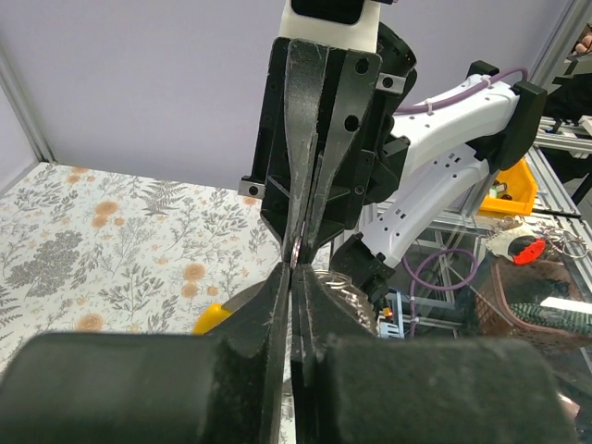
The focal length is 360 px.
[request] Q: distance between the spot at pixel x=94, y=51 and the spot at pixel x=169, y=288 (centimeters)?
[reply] 49.3 centimeters
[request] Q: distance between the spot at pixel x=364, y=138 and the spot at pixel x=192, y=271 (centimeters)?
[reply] 50.7 centimeters
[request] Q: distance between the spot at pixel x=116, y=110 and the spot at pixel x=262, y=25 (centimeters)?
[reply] 38.2 centimeters
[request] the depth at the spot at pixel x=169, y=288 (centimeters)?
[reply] 62.5 centimeters
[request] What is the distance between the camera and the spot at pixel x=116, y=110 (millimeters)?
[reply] 783 millimeters
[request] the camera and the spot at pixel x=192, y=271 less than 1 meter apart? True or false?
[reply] true
